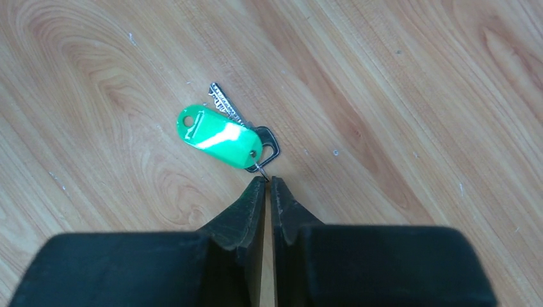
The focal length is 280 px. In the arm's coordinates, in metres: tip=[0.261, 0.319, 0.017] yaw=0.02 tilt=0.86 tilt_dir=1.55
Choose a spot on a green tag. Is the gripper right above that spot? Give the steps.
Green tag: pixel (208, 131)
Where the gripper would land: (257, 184)
Gap right in the image ≈ -0.025 m
Gap up in the image ≈ 0.029 m
Image right, in the arm's axes = (cos(yaw), sin(yaw)) = (cos(0.02), sin(0.02)) = (1.000, 0.020)
Image up, in the arm's axes = (-sin(yaw), cos(yaw)) = (-0.020, 1.000)
Move = gap right × image right + gap up × image up = -0.025 × (1.000, 0.020) + 0.029 × (-0.020, 1.000) = (-0.026, 0.029) m
New position = tip + move = (0.261, 0.319) + (-0.026, 0.029) = (0.235, 0.348) m
Distance to move = √((-0.026)² + 0.029²) = 0.039 m
Lined up (within 0.02 m)? 0.039 ≥ 0.02, so no
